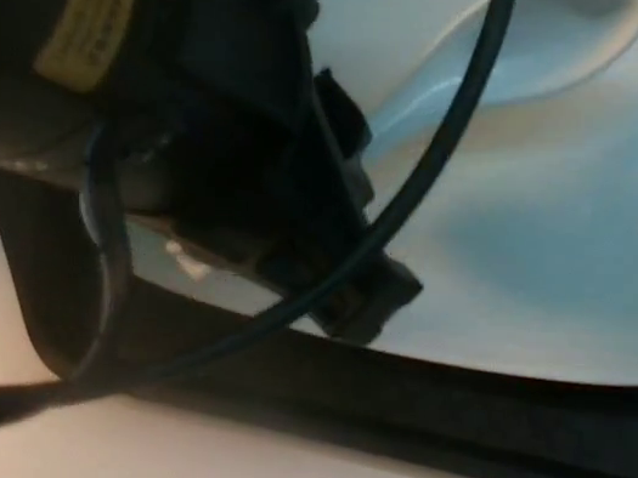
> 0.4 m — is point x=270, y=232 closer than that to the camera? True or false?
True
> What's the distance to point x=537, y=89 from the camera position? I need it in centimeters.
Roughly 35.9 cm from the viewpoint.
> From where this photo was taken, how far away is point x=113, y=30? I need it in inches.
Point x=113, y=30 sits about 8.8 in away.
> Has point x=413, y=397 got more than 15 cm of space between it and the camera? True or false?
True
